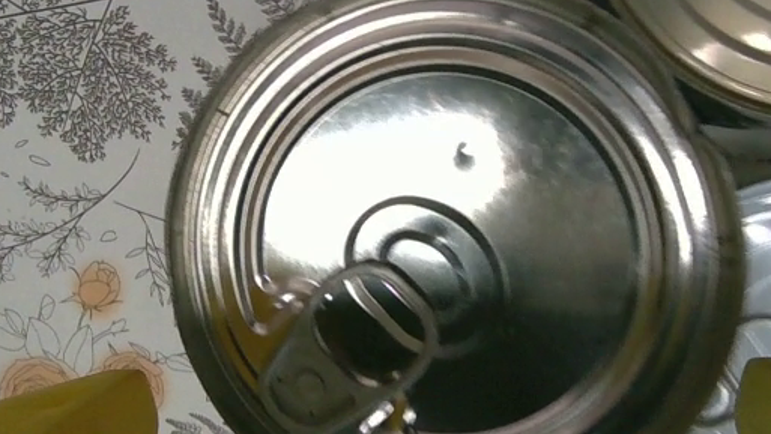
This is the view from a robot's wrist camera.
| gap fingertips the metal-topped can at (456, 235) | 0.027 metres |
